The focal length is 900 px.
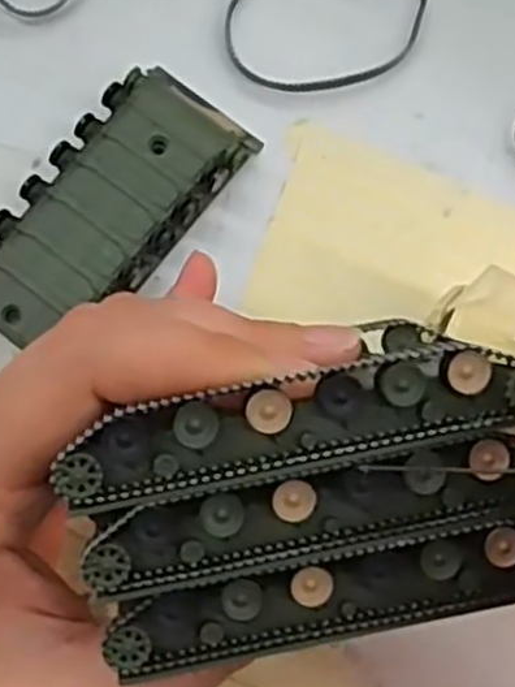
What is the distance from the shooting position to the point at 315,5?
11.60 inches

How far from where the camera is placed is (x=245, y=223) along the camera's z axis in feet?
0.91

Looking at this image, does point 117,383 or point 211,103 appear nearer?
point 117,383

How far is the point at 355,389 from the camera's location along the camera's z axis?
16.5 cm

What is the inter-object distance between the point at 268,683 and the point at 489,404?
4.73 inches

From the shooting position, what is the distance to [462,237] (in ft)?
0.92

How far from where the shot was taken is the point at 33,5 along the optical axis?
28.7cm

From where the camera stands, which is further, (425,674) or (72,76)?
(72,76)

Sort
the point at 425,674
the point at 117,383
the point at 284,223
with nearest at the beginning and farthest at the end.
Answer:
the point at 117,383 < the point at 425,674 < the point at 284,223

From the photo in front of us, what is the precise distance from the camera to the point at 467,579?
176 mm

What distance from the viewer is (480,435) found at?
6.64 inches

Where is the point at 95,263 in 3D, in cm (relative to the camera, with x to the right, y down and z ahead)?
(-4.7, -2.3, 25.9)

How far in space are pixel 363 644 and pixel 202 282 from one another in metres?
0.11

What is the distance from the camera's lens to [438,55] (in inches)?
11.57

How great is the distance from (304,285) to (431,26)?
0.318 feet

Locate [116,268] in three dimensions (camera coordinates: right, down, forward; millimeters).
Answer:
(-41, -22, 259)

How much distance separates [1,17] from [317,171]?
4.43 inches

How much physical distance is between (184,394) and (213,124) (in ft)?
0.45

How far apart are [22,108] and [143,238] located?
2.45 inches

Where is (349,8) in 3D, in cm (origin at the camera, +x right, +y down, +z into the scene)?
(3.0, -10.9, 29.5)

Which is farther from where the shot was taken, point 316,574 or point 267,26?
point 267,26

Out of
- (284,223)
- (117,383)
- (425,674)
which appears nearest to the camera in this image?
(117,383)

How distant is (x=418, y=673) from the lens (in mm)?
252
